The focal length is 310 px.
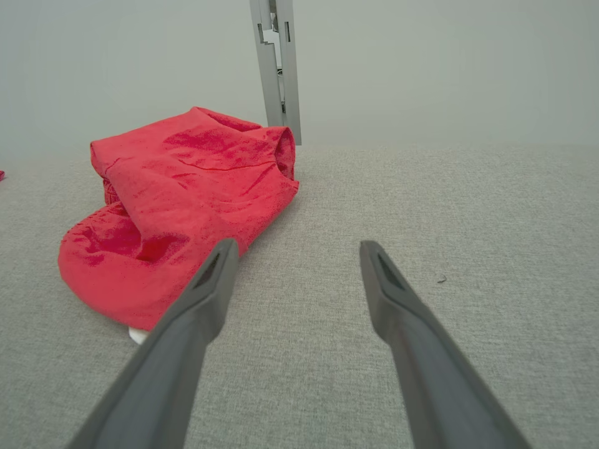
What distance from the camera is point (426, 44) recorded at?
0.582 m

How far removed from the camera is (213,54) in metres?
0.639

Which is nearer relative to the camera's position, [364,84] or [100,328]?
[100,328]

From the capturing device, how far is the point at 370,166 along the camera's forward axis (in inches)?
13.92

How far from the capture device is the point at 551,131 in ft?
2.111

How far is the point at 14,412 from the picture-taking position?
16.6 cm

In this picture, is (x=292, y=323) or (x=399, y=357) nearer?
(x=399, y=357)

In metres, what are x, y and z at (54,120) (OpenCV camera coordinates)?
(-0.648, -0.276, 0.775)

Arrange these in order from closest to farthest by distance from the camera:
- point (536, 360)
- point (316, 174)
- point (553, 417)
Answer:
point (553, 417) → point (536, 360) → point (316, 174)

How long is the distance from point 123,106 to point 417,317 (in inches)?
33.79

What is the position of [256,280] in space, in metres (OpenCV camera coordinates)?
(-0.031, 0.041, 0.224)

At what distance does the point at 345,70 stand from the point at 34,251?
0.596 m

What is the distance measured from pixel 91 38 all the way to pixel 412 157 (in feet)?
2.402

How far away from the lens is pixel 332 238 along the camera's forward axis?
25.2 cm

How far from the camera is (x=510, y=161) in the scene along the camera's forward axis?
0.353 metres

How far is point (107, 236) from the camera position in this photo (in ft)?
0.771

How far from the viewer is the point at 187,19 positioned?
0.605 m

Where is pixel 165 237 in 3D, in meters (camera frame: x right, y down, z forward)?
(-0.087, 0.009, 0.198)

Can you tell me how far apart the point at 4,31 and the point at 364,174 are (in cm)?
91.1

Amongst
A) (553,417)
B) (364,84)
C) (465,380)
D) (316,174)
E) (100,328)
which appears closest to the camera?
(465,380)

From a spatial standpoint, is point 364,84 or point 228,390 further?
point 364,84

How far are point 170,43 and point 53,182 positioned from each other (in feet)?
1.357
